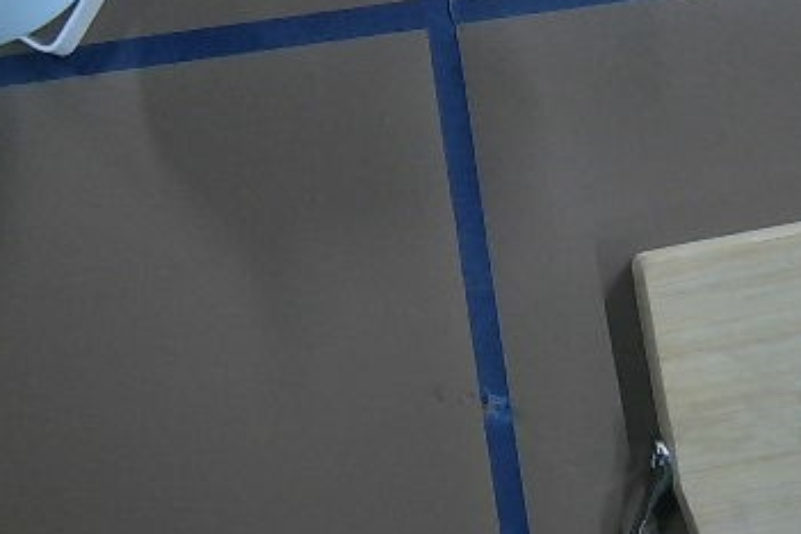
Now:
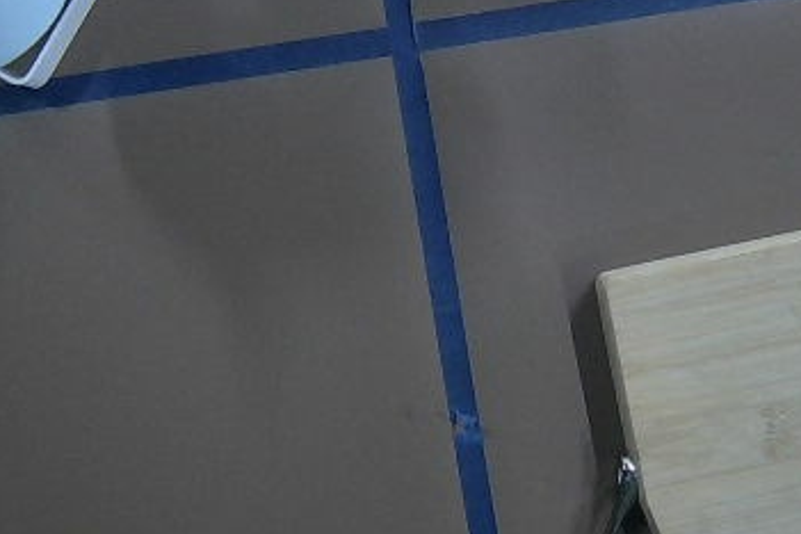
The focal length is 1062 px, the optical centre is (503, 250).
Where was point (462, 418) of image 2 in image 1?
[492, 399]
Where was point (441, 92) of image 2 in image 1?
[477, 66]
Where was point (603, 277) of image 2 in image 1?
[640, 257]
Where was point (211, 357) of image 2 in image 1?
[239, 333]
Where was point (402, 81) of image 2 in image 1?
[437, 54]
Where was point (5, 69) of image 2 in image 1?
[32, 36]
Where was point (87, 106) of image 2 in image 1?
[115, 75]
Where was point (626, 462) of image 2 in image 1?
[660, 446]
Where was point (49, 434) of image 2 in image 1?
[74, 409]
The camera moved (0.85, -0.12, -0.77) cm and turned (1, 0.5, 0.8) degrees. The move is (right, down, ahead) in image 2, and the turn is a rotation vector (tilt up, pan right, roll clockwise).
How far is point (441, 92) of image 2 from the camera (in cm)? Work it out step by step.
Same point in image 1: (477, 66)
Lens distortion: small
Without the rotation = (477, 66) rotated by (-1, -0.5, -0.8) degrees = (465, 85)
Shift in x = 465 - 441 = 24 px
Pixels from centre = 465 - 503 = -38 px
Depth = (focal length · move right - pixels from centre · move ahead) / shift = (1062 · 0.85 - (-38) · (-0.77)) / 24 = (902.7 - 29.26) / 24 = 873.44 / 24 = 36.4 cm
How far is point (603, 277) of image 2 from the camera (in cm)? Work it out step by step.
Same point in image 1: (640, 257)
Lens distortion: small
Without the rotation = (640, 257) rotated by (-1, -0.5, -0.8) degrees = (631, 274)
Shift in x = 631 - 603 = 28 px
Pixels from centre = 631 - 503 = 128 px
Depth = (focal length · move right - pixels from centre · move ahead) / shift = (1062 · 0.85 - 128 · (-0.77)) / 28 = (902.7 - (-98.56)) / 28 = 1001.26 / 28 = 35.8 cm
